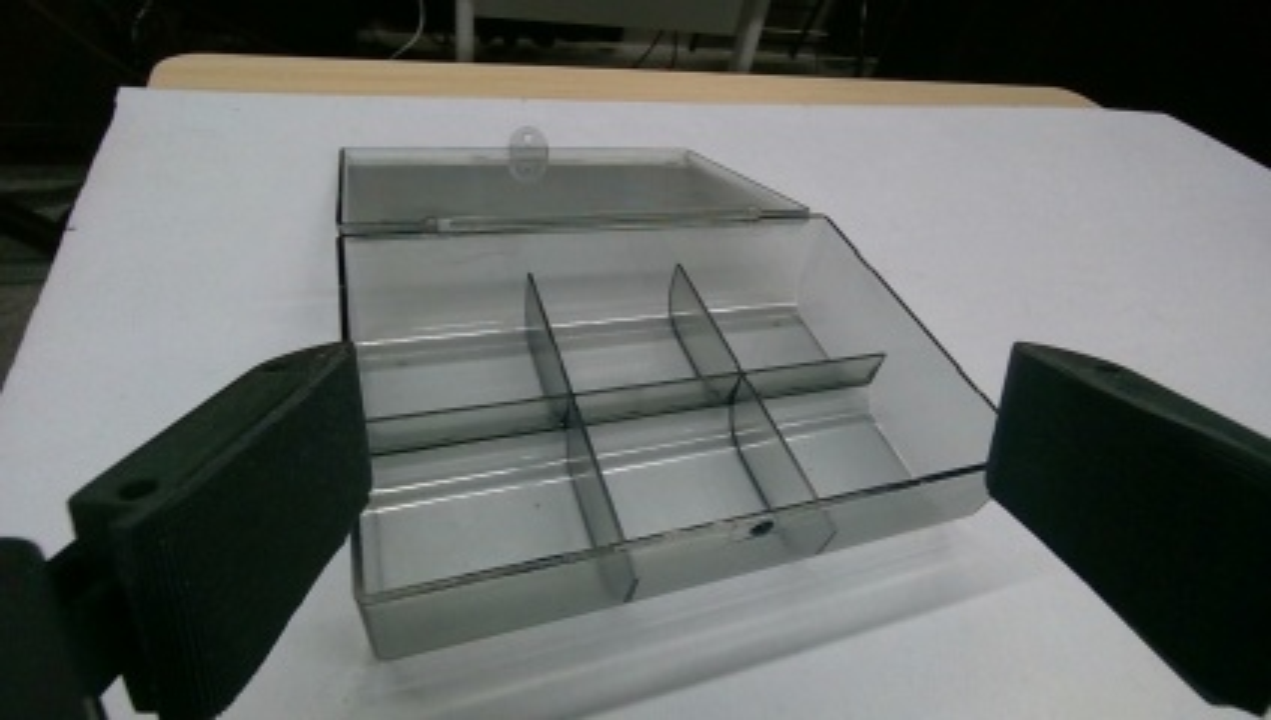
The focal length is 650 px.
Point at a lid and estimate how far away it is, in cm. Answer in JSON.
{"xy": [523, 187], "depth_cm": 31.5}
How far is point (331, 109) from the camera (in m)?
0.341
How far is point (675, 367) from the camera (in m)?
0.248
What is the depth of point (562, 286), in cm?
25.0
